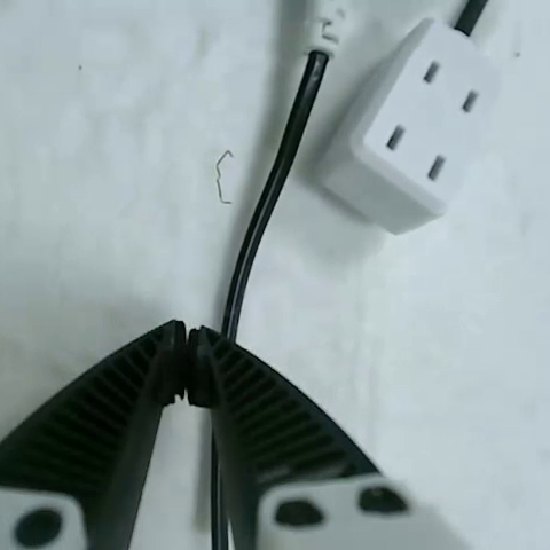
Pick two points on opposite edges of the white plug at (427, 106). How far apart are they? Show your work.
Physical span ≈ 5.0 cm
Opposite edges: (366, 215), (467, 36)
Apparent span = √((467 - 366)² + (215 - 36)²) = 206 px
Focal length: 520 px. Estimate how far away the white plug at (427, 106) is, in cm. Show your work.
Depth = focal length × physical span / apparent span = 520 × 5.0 / 206 = 12.6 cm
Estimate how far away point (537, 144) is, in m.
0.153
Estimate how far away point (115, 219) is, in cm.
13.2
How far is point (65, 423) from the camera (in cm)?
9.4
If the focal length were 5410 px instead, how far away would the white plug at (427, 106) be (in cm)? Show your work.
Depth = focal length × physical span / apparent span = 5410 × 5.0 / 206 = 131.3 cm
